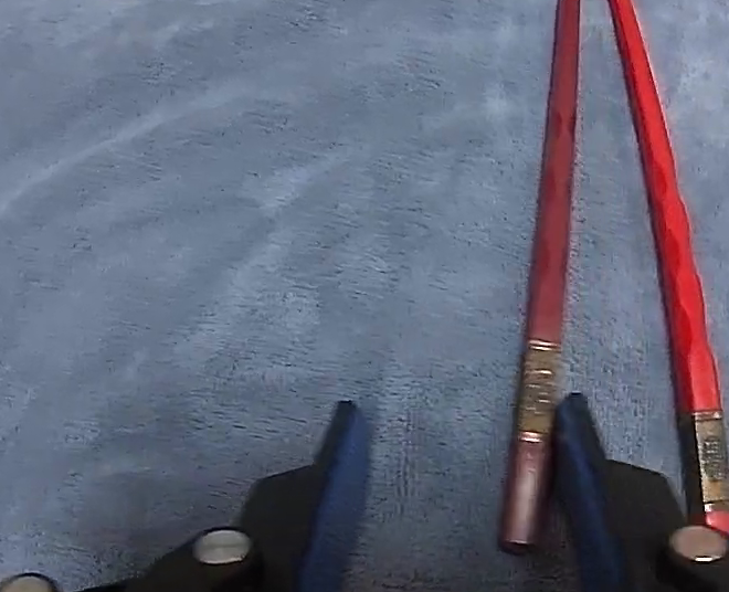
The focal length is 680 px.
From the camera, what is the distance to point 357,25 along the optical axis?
171 mm

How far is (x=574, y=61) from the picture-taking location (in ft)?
0.530

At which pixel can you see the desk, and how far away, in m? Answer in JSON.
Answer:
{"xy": [123, 186], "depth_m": 0.152}

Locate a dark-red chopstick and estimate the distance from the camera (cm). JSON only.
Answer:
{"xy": [550, 210], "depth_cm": 14.2}

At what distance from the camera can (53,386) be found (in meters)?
0.132

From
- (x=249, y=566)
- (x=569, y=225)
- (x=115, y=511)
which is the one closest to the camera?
(x=249, y=566)

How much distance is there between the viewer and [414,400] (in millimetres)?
126

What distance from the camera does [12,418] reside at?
5.08 inches

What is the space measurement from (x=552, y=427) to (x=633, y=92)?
0.292ft

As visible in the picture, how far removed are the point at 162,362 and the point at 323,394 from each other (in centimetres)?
3.3

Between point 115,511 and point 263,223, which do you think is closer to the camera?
point 115,511

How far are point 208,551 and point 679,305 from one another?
10.0cm

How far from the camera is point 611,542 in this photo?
7.9 centimetres

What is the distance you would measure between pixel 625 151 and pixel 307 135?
75 mm

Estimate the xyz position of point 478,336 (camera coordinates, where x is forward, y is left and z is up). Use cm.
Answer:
(13.1, -2.2, -0.8)

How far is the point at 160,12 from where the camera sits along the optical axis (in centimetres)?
18.0

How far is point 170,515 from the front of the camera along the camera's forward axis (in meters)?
0.119

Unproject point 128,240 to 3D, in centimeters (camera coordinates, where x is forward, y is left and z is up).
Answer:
(14.6, 5.3, 1.2)

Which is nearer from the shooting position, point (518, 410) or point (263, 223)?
point (518, 410)
